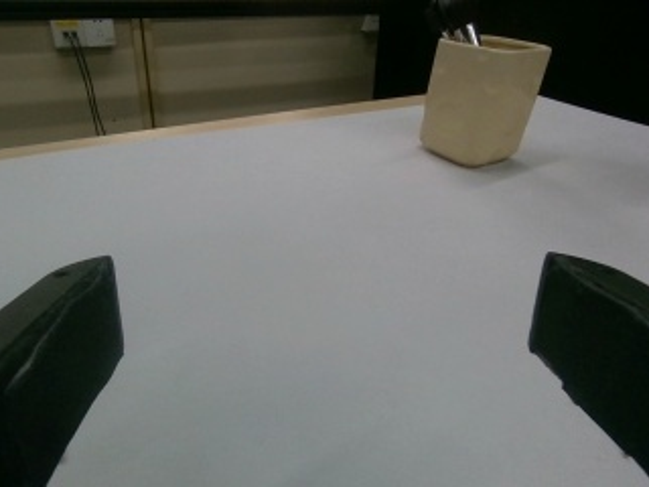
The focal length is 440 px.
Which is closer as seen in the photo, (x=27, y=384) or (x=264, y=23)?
(x=27, y=384)

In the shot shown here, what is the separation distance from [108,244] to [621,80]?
1.037 metres

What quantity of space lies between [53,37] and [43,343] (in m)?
1.463

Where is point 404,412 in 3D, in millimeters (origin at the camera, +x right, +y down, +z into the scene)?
(35, 76, 202)

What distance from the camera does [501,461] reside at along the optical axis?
0.187 metres

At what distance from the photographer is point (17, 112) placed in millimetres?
1214

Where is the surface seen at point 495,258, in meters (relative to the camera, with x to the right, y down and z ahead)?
(0.117, 0.010, 0.315)

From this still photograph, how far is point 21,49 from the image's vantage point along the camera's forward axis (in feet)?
3.765

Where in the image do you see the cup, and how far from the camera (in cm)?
[483, 96], 40.7 cm

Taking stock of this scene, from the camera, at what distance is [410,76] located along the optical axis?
140.0 cm

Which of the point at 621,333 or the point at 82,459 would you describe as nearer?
the point at 621,333

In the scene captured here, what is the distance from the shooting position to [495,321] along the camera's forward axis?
26.0 cm

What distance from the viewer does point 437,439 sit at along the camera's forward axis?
7.56 inches

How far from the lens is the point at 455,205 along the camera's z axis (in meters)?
0.377

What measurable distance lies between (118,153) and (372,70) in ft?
5.505

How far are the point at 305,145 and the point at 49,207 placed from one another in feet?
0.834

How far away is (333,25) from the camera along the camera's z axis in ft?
5.583

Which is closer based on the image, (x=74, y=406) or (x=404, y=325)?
(x=74, y=406)
